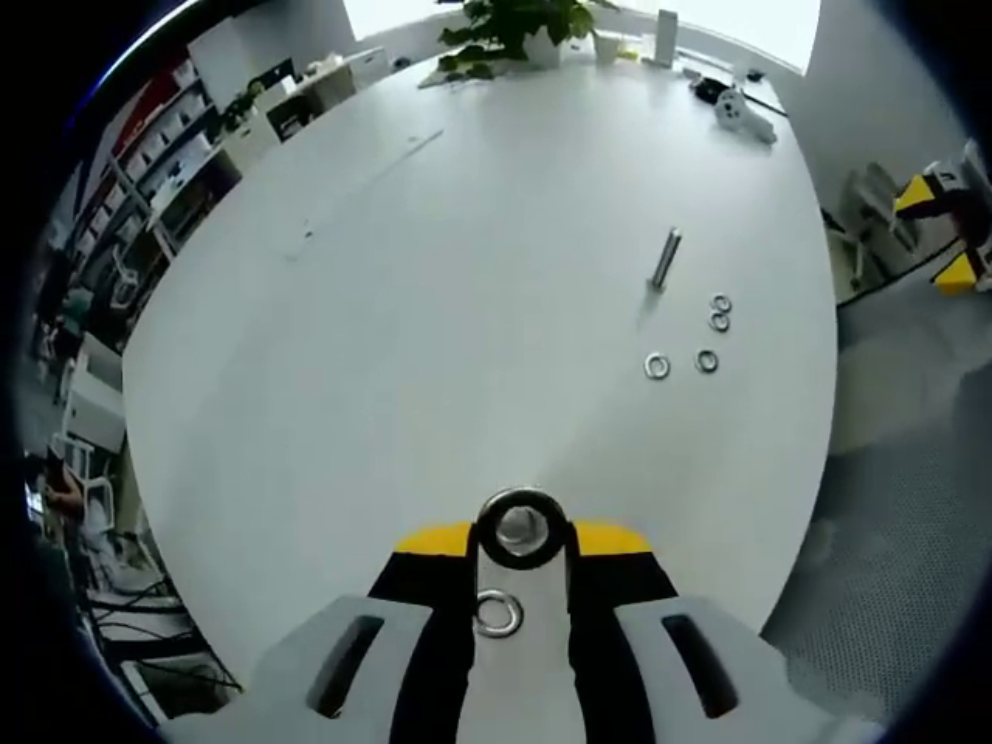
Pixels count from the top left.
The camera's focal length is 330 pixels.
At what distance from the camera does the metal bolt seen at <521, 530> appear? 18.1 cm
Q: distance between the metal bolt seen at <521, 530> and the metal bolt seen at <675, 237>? 20.9 cm
